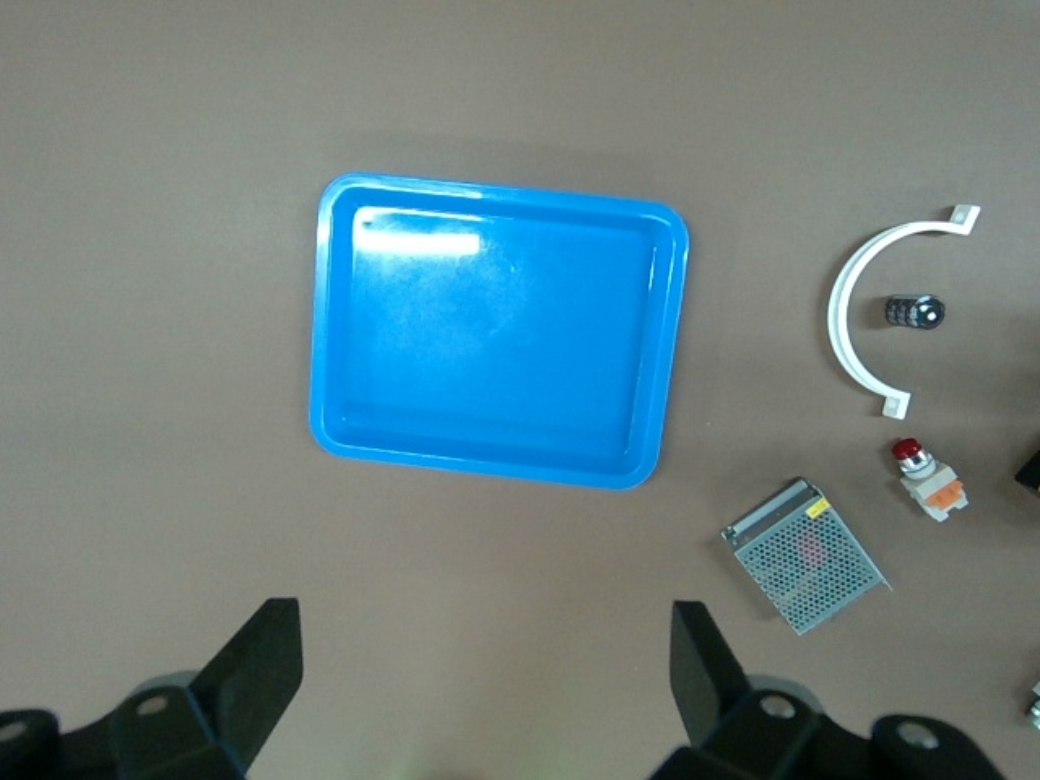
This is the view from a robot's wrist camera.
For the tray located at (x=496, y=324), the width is thirty-four centimetres.
